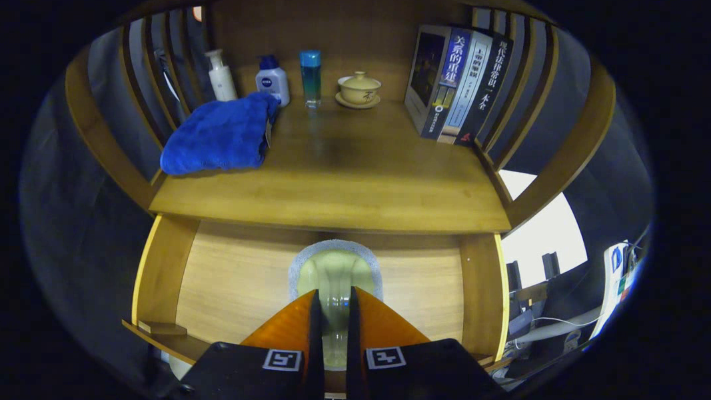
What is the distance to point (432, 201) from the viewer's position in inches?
10.84

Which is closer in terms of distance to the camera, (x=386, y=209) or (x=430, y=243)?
(x=386, y=209)

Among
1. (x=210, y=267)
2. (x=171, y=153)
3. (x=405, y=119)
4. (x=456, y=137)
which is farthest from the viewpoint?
(x=405, y=119)

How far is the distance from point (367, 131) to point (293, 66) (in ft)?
0.774

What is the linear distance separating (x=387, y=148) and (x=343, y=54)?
25.2 centimetres

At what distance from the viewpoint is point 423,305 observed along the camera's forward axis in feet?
0.986

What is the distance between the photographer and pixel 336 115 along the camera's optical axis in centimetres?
39.0

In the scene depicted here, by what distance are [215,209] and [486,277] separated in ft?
1.295

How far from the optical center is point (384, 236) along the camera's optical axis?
37.2 centimetres

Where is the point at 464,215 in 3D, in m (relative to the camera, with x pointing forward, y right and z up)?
(0.266, 0.147, -0.022)

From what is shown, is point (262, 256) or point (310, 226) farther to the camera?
point (262, 256)

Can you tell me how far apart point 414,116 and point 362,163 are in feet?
0.608

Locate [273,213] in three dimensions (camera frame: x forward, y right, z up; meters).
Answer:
(0.245, -0.096, -0.018)

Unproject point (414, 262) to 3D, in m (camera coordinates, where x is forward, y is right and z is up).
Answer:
(0.346, 0.101, -0.119)

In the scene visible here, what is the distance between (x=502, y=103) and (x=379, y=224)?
0.293 meters

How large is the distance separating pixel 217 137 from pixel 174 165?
80 mm

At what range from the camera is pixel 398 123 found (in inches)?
15.39

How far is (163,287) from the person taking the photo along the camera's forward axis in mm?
219

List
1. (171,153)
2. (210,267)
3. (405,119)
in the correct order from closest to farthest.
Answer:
(171,153)
(210,267)
(405,119)

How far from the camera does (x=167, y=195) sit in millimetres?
241

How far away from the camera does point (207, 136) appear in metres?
0.245

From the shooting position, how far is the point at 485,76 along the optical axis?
0.230 meters
